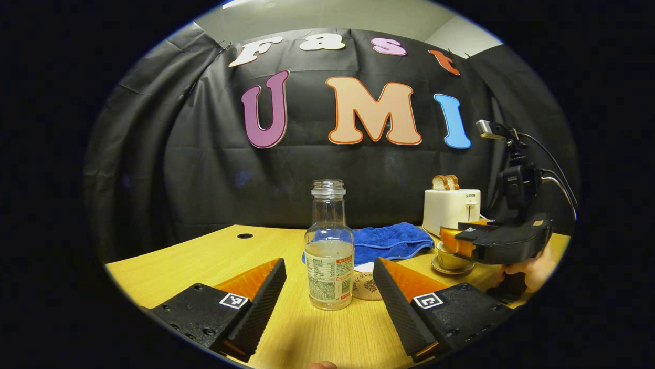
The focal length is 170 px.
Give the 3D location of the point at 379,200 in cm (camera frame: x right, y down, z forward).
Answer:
(18.4, 6.1, 56.7)

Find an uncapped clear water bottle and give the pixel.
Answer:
(330, 248)

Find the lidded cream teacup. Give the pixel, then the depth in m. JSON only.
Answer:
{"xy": [450, 257], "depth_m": 0.203}

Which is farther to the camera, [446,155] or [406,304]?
[446,155]

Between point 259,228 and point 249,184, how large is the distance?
0.660 ft

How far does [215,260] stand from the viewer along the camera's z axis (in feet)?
0.993

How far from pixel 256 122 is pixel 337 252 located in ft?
2.052

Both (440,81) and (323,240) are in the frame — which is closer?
(323,240)

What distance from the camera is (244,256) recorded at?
1.158 ft

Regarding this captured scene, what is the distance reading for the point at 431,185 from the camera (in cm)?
55.8

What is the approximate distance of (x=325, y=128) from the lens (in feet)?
1.861

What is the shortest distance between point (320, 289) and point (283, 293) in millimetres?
97

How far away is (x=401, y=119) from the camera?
545 millimetres

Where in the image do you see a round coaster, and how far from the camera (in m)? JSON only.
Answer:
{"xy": [367, 287], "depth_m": 0.223}

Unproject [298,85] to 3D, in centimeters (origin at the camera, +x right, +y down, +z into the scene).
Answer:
(-11.6, -44.9, 55.9)

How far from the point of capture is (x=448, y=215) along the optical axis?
361 mm

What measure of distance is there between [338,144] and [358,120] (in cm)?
13.0

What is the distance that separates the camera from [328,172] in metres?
0.579

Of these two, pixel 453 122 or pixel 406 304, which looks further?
pixel 453 122

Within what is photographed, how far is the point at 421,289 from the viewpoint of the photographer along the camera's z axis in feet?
0.255
